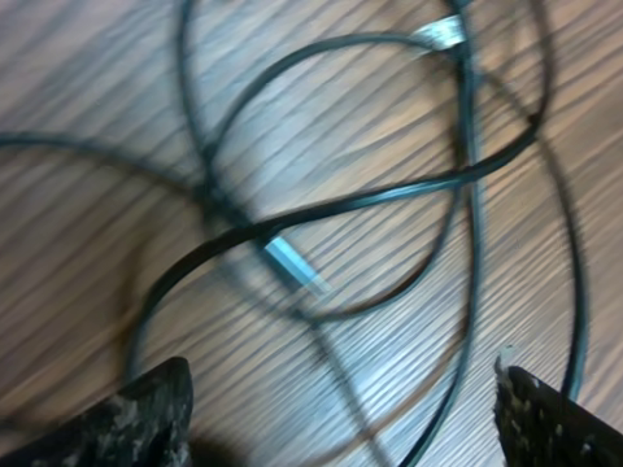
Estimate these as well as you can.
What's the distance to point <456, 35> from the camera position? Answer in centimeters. 16.4cm
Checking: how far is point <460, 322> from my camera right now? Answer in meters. 0.183m
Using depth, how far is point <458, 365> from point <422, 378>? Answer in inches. 0.7in
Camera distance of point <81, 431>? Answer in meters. 0.064m
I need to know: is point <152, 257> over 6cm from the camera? Yes
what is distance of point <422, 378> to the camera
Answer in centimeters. 18.3cm
